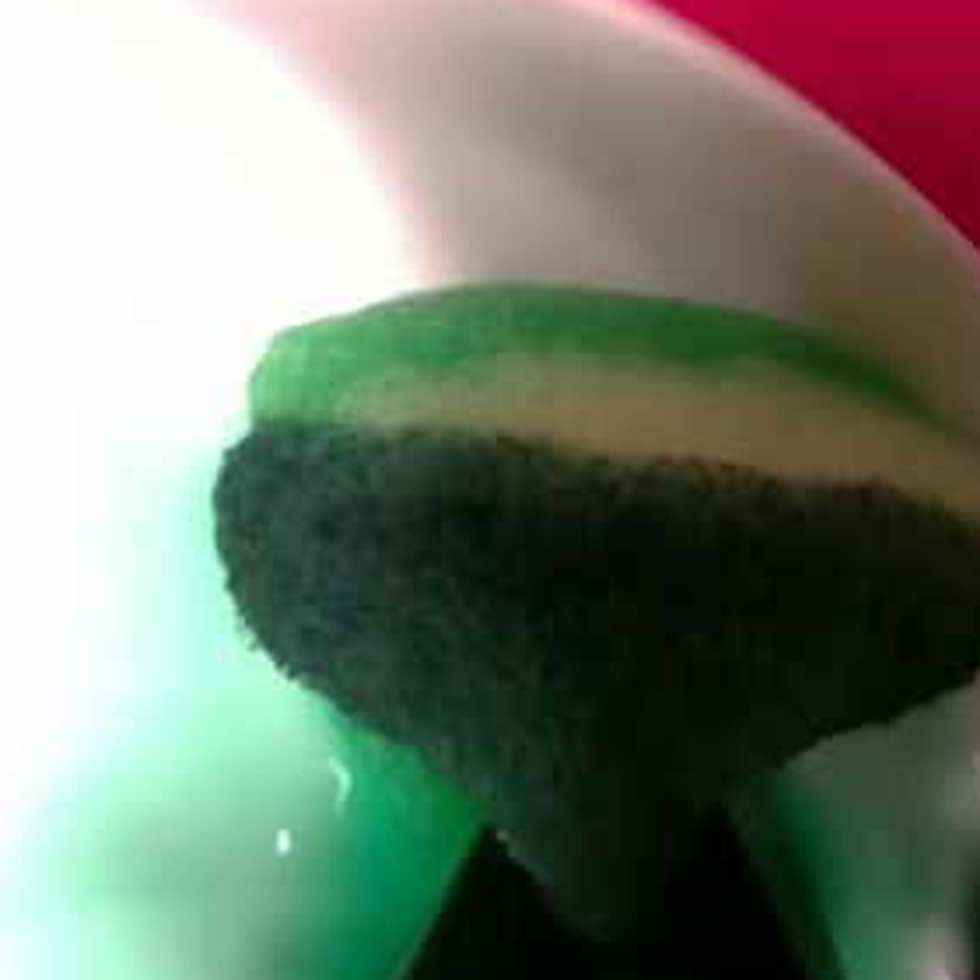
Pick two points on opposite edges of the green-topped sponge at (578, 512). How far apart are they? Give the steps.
Physical size ≈ 4.8 cm
Edges: (353, 315), (829, 733)
Size in the image = √((829 − 353)² + (733 − 315)²) = 633 px
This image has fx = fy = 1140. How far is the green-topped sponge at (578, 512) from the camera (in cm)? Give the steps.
Distance = focal length × physical size ÷ size in the image = 1140 × 4.8 ÷ 633 = 8.6 cm
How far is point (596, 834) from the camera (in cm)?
8.0
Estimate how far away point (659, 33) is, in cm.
8.9
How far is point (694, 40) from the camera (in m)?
0.09
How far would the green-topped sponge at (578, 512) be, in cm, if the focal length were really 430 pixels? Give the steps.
Distance = focal length × physical size ÷ size in the image = 430 × 4.8 ÷ 633 = 3.3 cm
